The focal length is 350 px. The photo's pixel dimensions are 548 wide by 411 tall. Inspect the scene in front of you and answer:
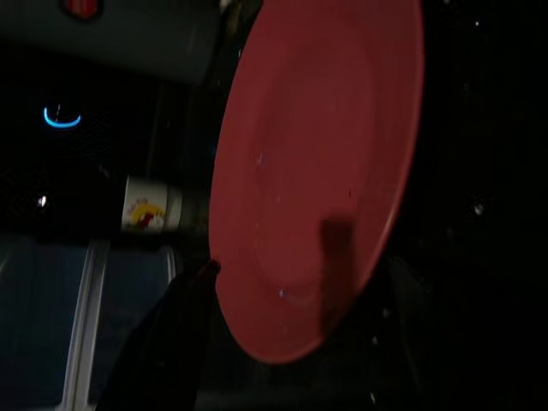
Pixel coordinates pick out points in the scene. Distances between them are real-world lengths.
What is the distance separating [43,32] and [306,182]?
39.3 centimetres

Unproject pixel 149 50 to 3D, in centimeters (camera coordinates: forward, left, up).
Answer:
(43.6, 16.1, 19.4)

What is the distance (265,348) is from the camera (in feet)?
0.503

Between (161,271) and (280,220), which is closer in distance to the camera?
(280,220)

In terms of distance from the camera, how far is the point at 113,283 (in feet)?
1.429

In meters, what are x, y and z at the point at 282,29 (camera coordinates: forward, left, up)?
(0.215, -0.003, 0.108)

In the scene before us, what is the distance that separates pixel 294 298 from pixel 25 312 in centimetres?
39.9

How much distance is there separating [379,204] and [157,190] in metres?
0.459

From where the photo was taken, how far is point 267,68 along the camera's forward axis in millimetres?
237

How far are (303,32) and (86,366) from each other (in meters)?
0.387

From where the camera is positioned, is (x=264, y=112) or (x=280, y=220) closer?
(x=280, y=220)

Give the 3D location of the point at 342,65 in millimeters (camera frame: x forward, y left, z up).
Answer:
(166, -32, 66)

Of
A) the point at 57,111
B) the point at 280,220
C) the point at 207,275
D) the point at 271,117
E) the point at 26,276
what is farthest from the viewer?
the point at 57,111

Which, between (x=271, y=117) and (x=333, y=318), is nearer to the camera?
(x=333, y=318)

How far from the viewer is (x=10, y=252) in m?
0.410

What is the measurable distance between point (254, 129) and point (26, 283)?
0.368 meters

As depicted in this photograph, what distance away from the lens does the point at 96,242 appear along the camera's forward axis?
1.474 feet

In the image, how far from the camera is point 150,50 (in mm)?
436

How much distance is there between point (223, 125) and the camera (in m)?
0.276

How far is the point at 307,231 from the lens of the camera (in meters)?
0.177

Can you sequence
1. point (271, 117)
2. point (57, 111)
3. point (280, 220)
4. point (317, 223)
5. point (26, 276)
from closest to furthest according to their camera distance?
point (317, 223), point (280, 220), point (271, 117), point (26, 276), point (57, 111)

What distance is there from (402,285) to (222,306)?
0.140 meters

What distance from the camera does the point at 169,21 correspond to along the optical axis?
17.05 inches
